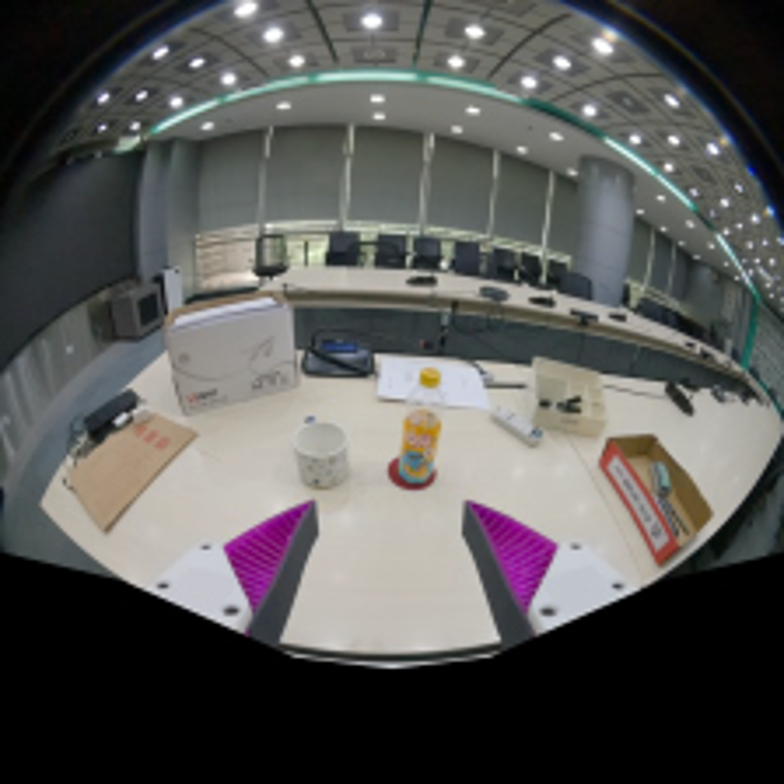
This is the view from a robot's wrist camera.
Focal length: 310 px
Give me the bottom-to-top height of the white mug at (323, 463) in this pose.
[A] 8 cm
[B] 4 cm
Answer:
[A]
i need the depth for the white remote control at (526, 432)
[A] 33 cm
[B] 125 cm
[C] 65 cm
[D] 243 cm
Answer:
[C]
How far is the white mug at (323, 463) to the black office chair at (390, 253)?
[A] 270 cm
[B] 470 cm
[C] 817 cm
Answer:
[B]
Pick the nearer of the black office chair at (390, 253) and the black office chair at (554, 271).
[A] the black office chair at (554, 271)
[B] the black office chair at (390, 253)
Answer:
[B]
